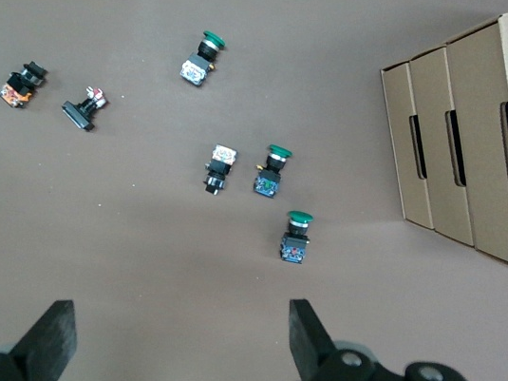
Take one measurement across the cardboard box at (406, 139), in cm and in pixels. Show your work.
Physical size ≈ 23.2 cm
Opposite edges: (395, 66), (420, 224)
Size in pixels = √((420 - 395)² + (224 - 66)²) = 160 px
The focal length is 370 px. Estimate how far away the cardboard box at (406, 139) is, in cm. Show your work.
Depth = focal length × physical size / size in pixels = 370 × 23.2 / 160 = 53.6 cm
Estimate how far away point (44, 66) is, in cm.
59.4
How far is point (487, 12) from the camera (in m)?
0.544
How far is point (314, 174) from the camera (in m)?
0.584
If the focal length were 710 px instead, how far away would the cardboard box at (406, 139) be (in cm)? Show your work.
Depth = focal length × physical size / size in pixels = 710 × 23.2 / 160 = 103.0 cm
